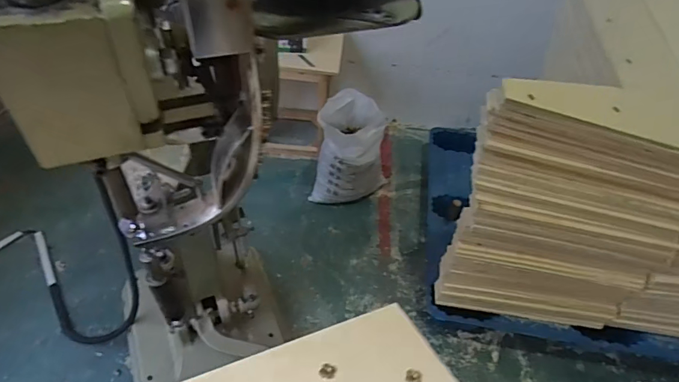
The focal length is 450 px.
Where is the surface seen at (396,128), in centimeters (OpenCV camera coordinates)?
(28.8, -31.5, 224.3)

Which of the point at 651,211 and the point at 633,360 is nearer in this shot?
the point at 651,211

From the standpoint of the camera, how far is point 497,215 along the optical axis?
1.164 meters

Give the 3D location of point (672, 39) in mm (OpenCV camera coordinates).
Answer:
(952, -434, 1278)

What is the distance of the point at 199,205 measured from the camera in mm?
514

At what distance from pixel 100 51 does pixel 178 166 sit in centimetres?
55.8

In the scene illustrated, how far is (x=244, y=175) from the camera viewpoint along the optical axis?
47.5 cm

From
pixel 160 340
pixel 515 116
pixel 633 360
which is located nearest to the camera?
pixel 515 116

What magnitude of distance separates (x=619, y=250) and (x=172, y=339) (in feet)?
4.211

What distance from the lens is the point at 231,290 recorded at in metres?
1.418

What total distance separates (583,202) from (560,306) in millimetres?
451

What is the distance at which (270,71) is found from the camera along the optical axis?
85.6 centimetres

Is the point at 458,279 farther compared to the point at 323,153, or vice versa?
the point at 323,153

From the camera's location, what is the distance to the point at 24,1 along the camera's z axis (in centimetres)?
30.0

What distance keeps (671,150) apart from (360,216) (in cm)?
112.3

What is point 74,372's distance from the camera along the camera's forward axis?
1388 mm

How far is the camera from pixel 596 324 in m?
1.435

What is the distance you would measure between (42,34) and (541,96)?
3.025ft

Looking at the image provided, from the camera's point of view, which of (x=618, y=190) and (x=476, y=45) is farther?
(x=476, y=45)

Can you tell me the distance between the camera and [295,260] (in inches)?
69.17

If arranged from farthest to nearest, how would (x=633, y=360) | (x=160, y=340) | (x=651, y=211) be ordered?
(x=633, y=360) > (x=160, y=340) > (x=651, y=211)

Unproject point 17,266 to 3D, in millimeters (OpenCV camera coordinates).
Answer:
(-1153, 270, 1598)

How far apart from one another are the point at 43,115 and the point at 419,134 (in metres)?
1.994
